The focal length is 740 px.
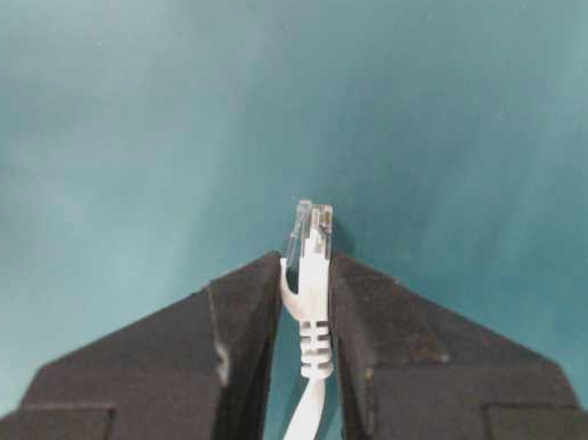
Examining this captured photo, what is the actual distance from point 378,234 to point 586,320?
1.97 inches

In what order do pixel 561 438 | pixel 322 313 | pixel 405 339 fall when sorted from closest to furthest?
pixel 561 438 < pixel 405 339 < pixel 322 313

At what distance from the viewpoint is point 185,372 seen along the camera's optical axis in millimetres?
82

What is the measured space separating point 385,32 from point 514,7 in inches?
1.13

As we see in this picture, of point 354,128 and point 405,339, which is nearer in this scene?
point 405,339

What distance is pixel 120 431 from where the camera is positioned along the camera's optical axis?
0.240 feet

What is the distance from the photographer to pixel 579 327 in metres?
0.160

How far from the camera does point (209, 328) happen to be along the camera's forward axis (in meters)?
0.098

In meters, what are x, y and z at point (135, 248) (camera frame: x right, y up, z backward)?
(-0.034, -0.006, -0.157)

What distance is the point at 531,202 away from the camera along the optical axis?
0.161m

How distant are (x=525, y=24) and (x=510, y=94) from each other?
1.6 centimetres

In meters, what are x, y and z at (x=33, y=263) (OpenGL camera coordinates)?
(-0.055, -0.009, -0.157)

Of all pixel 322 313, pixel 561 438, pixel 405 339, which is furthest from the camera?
pixel 322 313

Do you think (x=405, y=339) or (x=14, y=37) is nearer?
(x=405, y=339)

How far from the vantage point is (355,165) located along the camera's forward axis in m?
0.159

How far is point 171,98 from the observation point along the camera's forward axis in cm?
15.8

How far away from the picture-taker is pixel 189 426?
0.074 meters

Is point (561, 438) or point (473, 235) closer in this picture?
point (561, 438)

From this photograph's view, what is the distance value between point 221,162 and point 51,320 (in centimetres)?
4.9

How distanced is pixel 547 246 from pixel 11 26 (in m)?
0.123

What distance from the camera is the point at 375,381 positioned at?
8.3cm

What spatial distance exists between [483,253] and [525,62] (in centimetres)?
4.3

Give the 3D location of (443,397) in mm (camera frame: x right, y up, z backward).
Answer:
(16, -19, -79)
